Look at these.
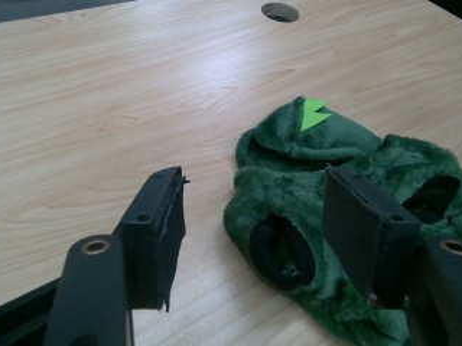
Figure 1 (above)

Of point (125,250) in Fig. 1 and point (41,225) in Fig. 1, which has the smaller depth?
point (125,250) in Fig. 1
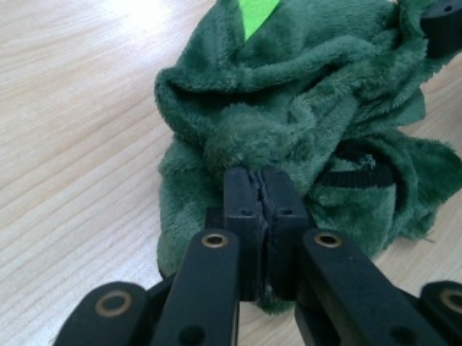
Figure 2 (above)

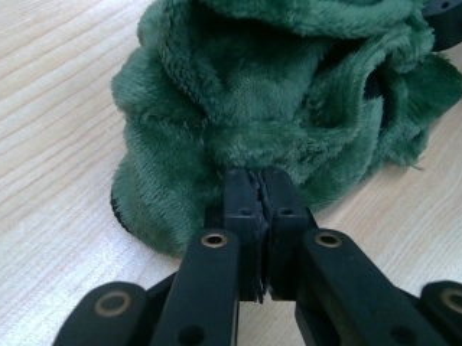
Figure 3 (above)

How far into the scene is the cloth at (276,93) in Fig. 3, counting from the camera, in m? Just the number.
0.115
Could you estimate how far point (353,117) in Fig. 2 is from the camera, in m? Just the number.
0.144
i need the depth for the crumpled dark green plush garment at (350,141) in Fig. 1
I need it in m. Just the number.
0.248
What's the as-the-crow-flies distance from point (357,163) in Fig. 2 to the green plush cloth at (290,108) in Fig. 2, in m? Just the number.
0.049
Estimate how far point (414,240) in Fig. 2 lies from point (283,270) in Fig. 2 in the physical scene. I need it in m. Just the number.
0.131
